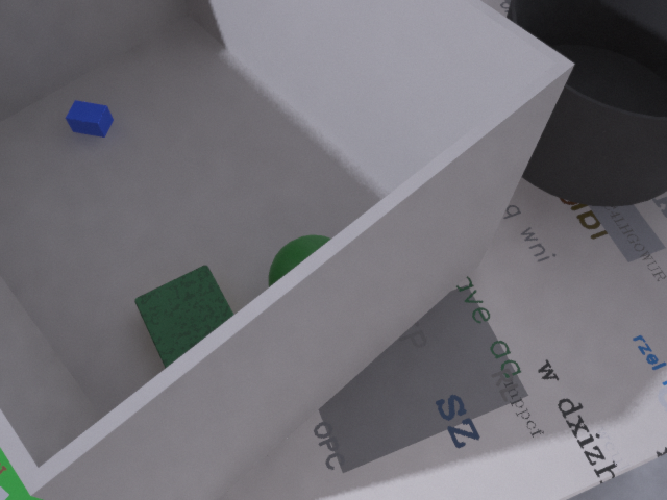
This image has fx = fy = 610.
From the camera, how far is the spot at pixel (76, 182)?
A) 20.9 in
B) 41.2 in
A
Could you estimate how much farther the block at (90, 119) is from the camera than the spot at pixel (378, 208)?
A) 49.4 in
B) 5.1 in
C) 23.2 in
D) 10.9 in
D
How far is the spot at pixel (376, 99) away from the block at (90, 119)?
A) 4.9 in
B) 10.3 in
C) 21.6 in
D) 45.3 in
B
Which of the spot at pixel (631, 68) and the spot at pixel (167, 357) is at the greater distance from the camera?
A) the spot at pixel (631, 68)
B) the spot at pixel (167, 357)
A
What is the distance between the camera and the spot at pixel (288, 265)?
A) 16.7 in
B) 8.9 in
A
